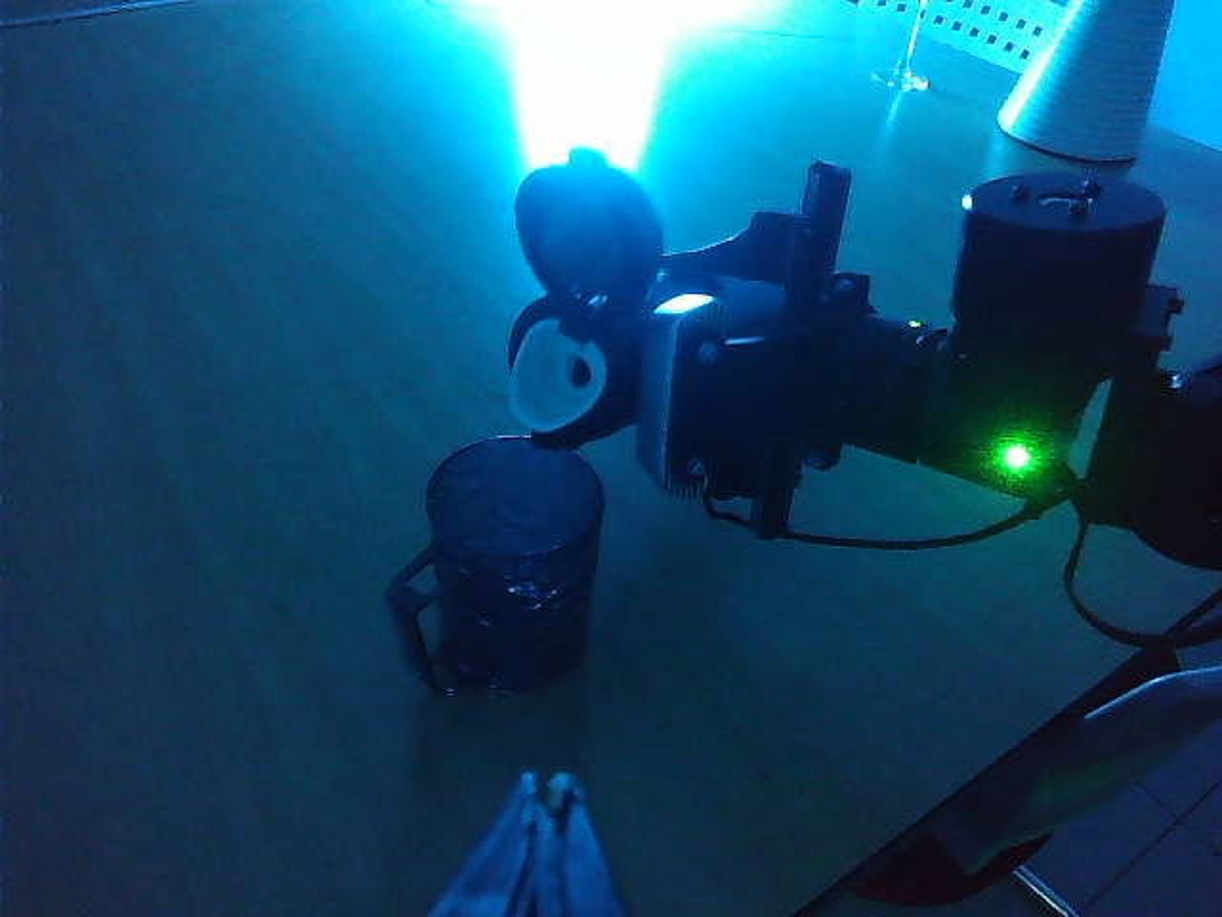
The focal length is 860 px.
Operator: If paper is unrolled rightward across the image from beyond both, which of the flip lid or the pale cone vanishes under it first?
Robot: The flip lid
Operator: With one ping from a sonar on the camera, would it pick up the echo off the pale cone after the one off the flip lid?
Robot: Yes
Operator: If the image were mirrored left-to-right, which side would the pale cone be on relative to the flip lid, left or right?
Robot: Left
Operator: At a constant speed, which of the pale cone or the flip lid would the camera reach sooner if heading straight for it?
Robot: The flip lid
